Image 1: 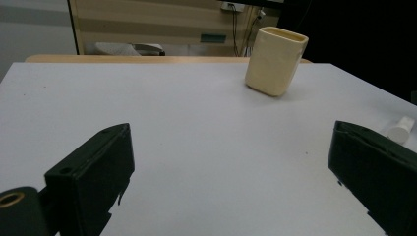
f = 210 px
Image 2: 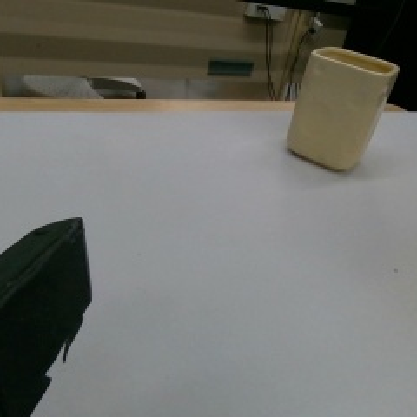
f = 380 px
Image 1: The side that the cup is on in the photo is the right.
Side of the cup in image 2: right.
